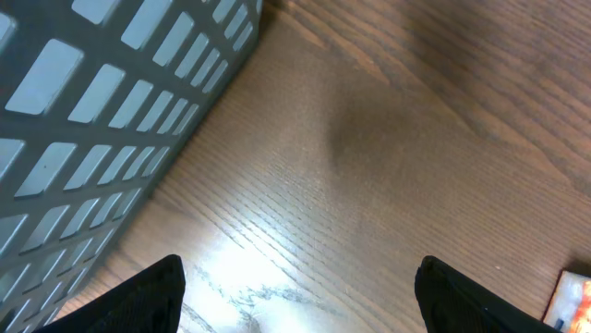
| tip-to-grey basket at (x=120, y=66) offset (centimetres) | 7.0 to the left, 5.6 up and 5.4 forward |
